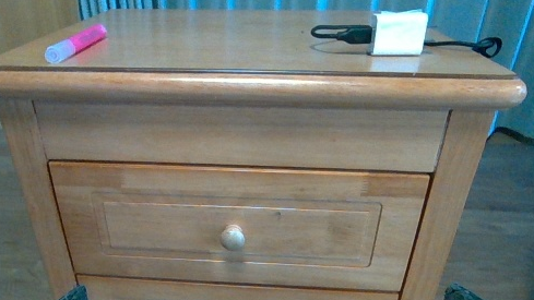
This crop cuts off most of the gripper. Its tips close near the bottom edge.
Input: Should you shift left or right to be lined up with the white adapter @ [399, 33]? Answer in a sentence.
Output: Relative to the end effector, the white adapter @ [399, 33] falls on the right.
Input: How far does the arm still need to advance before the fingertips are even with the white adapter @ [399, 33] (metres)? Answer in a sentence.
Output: The fingertips would draw level with the white adapter @ [399, 33] after a forward move of 0.350 m.
